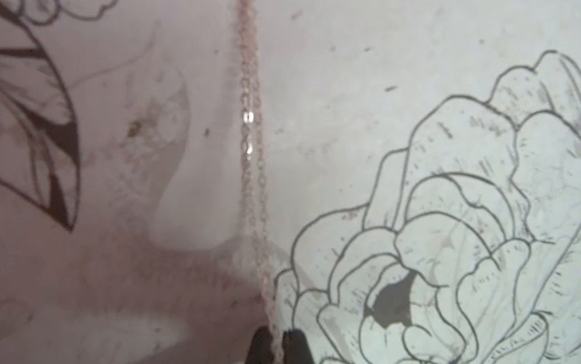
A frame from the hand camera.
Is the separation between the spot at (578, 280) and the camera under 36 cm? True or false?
true
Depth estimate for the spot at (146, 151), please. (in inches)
3.2 in
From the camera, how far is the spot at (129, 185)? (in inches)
3.2 in
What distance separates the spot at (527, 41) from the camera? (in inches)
4.0 in
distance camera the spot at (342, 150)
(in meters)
0.096 m
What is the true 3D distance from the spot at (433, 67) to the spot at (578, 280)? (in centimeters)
9.3 cm
